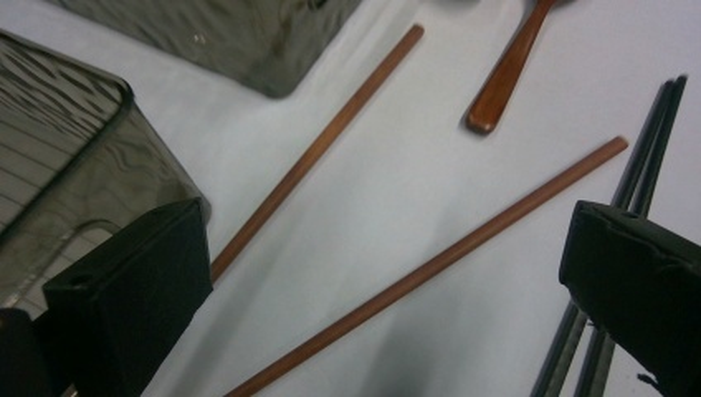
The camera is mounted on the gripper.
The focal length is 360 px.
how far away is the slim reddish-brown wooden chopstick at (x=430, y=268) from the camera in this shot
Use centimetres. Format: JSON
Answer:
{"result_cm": 15.4}
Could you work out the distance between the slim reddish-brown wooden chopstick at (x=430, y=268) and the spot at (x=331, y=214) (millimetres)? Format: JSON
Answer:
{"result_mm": 51}
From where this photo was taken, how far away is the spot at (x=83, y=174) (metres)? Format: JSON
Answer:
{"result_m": 0.093}
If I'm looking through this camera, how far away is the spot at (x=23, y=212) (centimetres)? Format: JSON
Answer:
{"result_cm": 8.4}
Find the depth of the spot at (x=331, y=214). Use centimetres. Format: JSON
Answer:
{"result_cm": 16.9}
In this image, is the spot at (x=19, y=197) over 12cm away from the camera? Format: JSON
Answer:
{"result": true}
